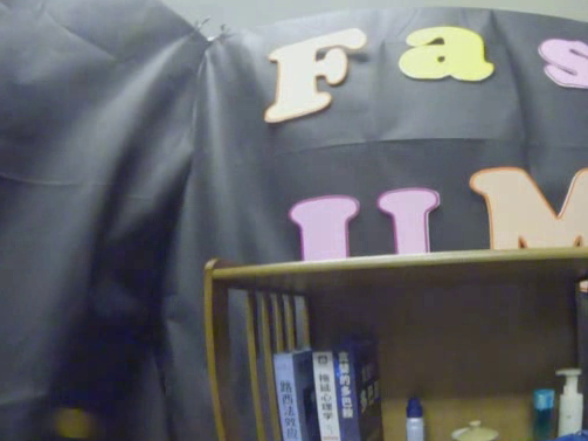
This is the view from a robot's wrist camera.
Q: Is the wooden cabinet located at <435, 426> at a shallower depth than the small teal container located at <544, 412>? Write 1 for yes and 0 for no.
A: 0
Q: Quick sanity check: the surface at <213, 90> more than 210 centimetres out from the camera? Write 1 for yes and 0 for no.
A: 0
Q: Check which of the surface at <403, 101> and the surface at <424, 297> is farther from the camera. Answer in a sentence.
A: The surface at <403, 101>, it's more distant.
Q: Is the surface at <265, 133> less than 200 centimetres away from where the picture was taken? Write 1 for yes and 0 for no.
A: 1
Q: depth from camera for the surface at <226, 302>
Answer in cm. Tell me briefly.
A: Somewhere near 47.7 centimetres.
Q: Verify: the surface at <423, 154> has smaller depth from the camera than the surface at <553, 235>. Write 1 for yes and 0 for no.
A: 0
